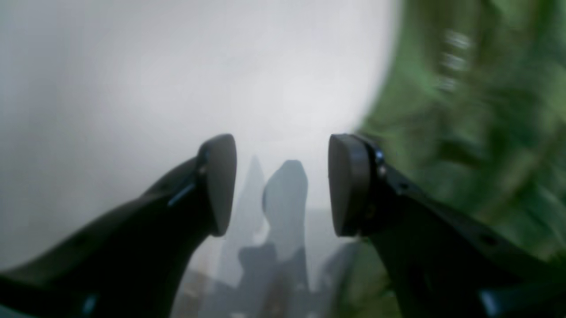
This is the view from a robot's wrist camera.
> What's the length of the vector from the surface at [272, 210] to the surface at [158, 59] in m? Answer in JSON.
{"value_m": 0.125}
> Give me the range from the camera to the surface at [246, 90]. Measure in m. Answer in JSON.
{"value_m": 0.168}
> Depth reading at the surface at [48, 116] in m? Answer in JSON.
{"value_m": 0.139}
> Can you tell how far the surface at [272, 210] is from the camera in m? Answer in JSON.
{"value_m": 0.172}
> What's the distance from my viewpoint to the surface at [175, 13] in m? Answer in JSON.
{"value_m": 0.154}
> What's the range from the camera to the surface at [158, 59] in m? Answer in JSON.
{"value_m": 0.153}
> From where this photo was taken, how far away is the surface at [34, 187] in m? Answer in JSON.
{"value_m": 0.139}
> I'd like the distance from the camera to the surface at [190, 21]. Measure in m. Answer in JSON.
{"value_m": 0.156}
